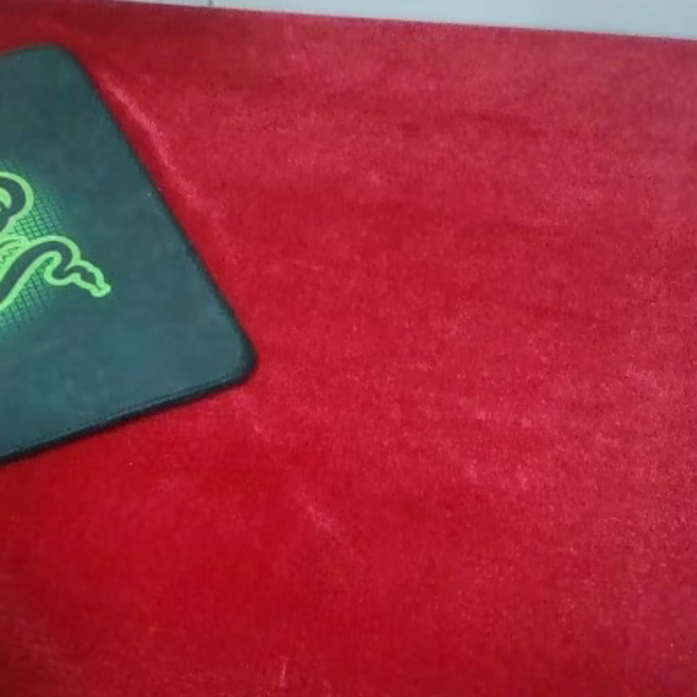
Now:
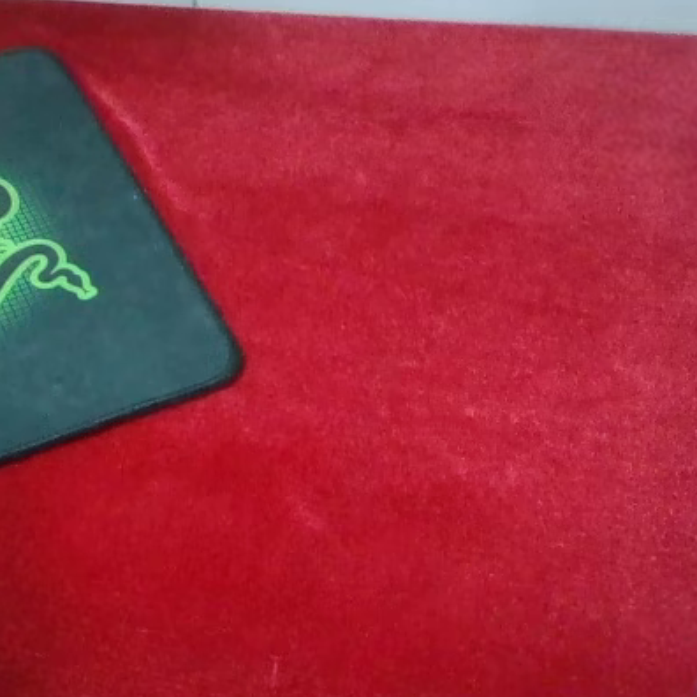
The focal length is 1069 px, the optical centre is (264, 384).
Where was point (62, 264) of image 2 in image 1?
[76, 261]
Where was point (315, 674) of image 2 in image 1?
[324, 676]
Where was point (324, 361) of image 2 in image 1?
[336, 362]
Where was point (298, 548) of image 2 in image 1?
[308, 549]
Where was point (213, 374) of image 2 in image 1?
[226, 372]
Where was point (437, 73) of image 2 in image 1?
[452, 75]
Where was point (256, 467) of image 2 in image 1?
[267, 467]
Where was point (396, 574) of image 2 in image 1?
[406, 577]
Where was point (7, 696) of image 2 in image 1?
[17, 691]
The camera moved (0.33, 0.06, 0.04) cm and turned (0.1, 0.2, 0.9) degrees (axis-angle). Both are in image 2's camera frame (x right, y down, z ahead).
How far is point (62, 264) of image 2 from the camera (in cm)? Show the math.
Same point in image 1: (76, 261)
Lens distortion: small
Corrected for the turn = (76, 261) rotated by (-0.1, -0.2, -0.9) degrees = (70, 266)
Disparity in x = 70 - 62 = 8 px, too small to triangulate
Depth by eye ≈ 51.0 cm
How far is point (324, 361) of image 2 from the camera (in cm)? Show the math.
Same point in image 1: (336, 362)
Lens distortion: small
Corrected for the turn = (336, 362) rotated by (-0.1, -0.2, -0.9) degrees = (332, 363)
Disparity in x = 332 - 324 = 8 px, too small to triangulate
Depth by eye ≈ 47.7 cm
